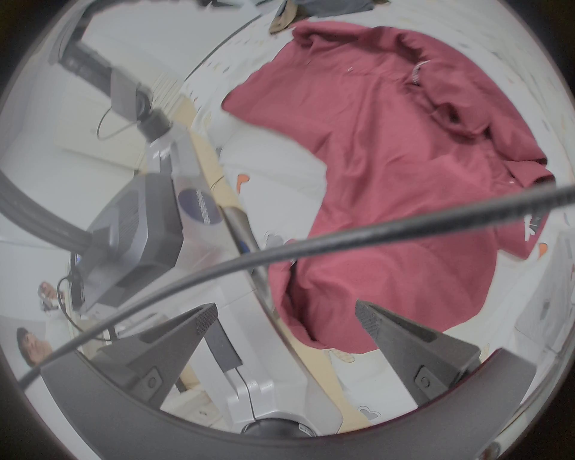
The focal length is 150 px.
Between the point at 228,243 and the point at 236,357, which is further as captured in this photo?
the point at 228,243

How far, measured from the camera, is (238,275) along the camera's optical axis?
197 mm

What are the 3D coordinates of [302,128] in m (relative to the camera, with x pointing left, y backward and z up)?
(-0.024, -0.210, 0.155)

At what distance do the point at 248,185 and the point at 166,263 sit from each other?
7.28 inches

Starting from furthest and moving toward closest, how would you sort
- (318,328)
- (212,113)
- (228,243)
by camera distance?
(212,113) → (228,243) → (318,328)

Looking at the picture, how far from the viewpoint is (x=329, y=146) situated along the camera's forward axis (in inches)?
7.28

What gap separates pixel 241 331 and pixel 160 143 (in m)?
0.464

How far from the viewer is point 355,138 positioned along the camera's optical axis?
17.1 cm

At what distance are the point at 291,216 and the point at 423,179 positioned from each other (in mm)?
170

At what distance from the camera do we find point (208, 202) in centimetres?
23.8

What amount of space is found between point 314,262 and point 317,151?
14.6 centimetres

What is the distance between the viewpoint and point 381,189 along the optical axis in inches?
5.85

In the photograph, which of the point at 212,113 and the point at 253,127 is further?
the point at 212,113

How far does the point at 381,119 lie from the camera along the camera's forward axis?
0.535ft

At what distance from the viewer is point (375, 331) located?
0.068 metres

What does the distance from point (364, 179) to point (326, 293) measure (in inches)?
5.20

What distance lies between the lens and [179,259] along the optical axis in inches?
6.26

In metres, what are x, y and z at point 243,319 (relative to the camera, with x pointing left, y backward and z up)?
(0.053, -0.175, -0.112)

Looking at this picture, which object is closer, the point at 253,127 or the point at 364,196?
the point at 364,196

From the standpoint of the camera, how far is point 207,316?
0.079 meters

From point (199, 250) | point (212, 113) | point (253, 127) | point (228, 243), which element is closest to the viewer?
point (199, 250)

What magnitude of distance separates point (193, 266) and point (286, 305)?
0.121 metres

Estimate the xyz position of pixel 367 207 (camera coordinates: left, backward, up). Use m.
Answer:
(-0.086, -0.153, 0.025)
